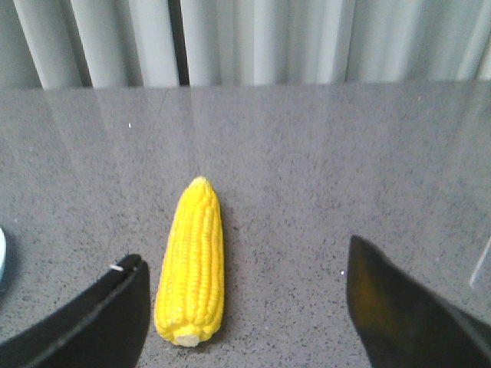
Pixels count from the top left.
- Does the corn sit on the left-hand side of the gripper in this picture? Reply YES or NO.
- YES
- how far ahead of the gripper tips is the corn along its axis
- ~13.0 centimeters
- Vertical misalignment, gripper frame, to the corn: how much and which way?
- down 10.4 centimeters
